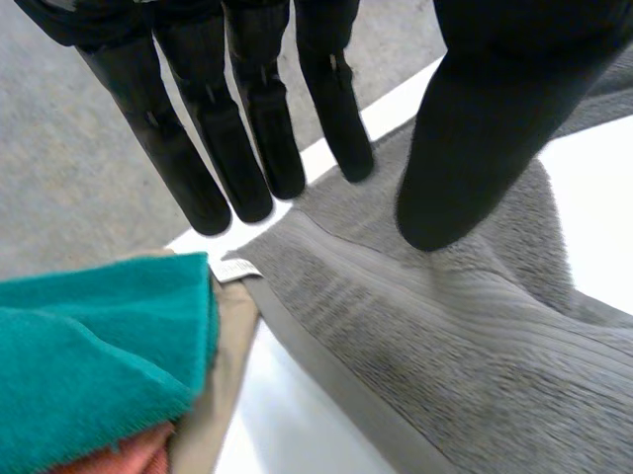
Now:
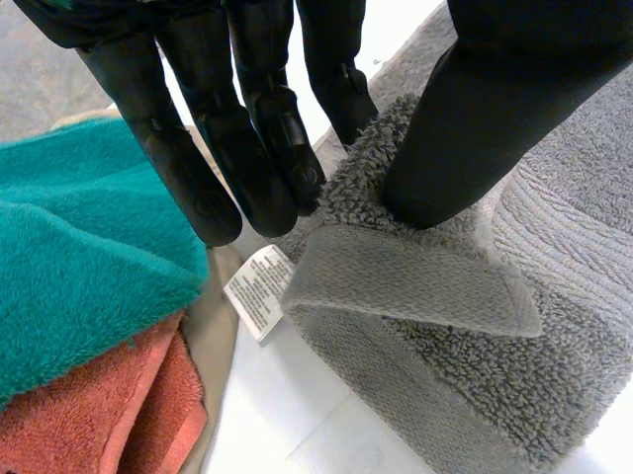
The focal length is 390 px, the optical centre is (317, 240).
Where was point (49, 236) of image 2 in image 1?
[75, 342]
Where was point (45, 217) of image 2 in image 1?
[76, 327]
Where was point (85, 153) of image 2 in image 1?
[126, 282]
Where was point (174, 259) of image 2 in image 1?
[173, 373]
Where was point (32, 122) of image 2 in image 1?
[95, 260]
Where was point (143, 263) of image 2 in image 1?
[144, 371]
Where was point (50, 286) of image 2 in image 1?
[62, 384]
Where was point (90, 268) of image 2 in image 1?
[99, 371]
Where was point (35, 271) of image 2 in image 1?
[54, 369]
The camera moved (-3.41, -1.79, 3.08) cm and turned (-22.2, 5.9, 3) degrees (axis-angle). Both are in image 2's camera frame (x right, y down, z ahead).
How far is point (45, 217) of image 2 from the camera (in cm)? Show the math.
In image 1: (76, 327)
Lens distortion: small
Without the rotation = (76, 327) rotated by (22.2, -5.9, -3) degrees = (23, 189)
Disparity in y = 189 - 217 = -28 px
Pixels from centre = 189 - 240 = -51 px
Depth = (focal length * move down - pixels from centre * move ahead) / disparity = (390 * (-1.79) - (-51) * 3.08) / (-28) = (-698.1 - (-157.08)) / (-28) = -541.02 / (-28) = 19.3 cm
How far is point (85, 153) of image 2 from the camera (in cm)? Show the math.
In image 1: (126, 282)
Lens distortion: small
Without the rotation = (126, 282) rotated by (22.2, -5.9, -3) degrees = (65, 138)
Disparity in x = 65 - 85 = -20 px
Pixels from centre = 65 - 317 = -252 px
Depth = (focal length * move right - pixels from centre * move ahead) / disparity = (390 * (-3.41) - (-252) * 3.08) / (-20) = (-1329.9 - (-776.16)) / (-20) = -553.74 / (-20) = 27.7 cm
